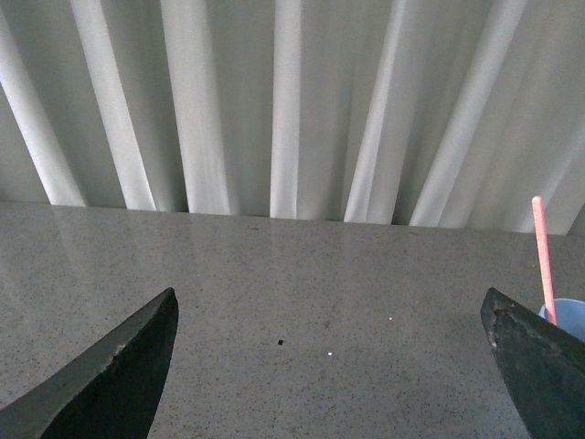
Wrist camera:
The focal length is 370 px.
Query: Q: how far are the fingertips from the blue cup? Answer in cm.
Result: 37.5 centimetres
